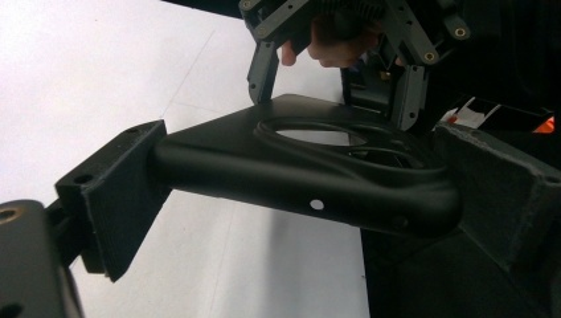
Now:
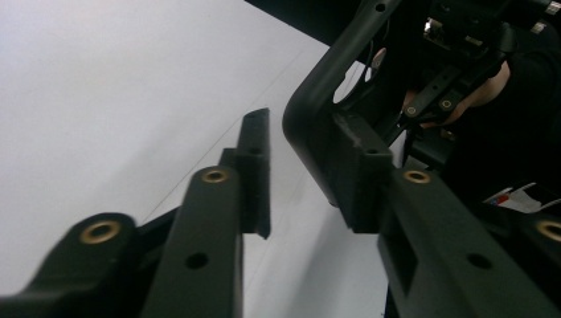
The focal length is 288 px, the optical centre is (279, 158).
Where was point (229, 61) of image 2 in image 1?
[132, 63]
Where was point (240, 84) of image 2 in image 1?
[151, 84]
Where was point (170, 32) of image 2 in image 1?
[51, 50]
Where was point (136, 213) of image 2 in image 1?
hidden
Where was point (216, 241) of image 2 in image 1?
on the gripper
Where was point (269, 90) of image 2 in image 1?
[186, 82]
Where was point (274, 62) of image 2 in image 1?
[185, 51]
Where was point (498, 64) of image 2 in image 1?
moved
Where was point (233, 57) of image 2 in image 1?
[136, 58]
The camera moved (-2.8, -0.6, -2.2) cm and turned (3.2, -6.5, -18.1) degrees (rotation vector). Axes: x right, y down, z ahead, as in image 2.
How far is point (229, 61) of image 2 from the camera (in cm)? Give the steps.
Same point in image 1: (132, 63)
Lens distortion: small
Corrected for the turn = (132, 63) rotated by (-3.2, 6.5, 18.1) degrees = (204, 51)
Shift in x = 204 - 229 = -25 px
Pixels from centre = 204 - 279 = -75 px
Depth = (focal length * move right - pixels from centre * move ahead) / shift = (288 * (-2.8) - (-75) * (-2.2)) / (-25) = (-806.4 - 165) / (-25) = -971.4 / (-25) = 38.9 cm
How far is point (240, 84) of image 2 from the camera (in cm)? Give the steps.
Same point in image 1: (151, 84)
Lens distortion: small
Corrected for the turn = (151, 84) rotated by (-3.2, 6.5, 18.1) degrees = (214, 74)
Shift in x = 214 - 240 = -26 px
Pixels from centre = 214 - 279 = -65 px
Depth = (focal length * move right - pixels from centre * move ahead) / shift = (288 * (-2.8) - (-65) * (-2.2)) / (-26) = (-806.4 - 143) / (-26) = -949.4 / (-26) = 36.5 cm
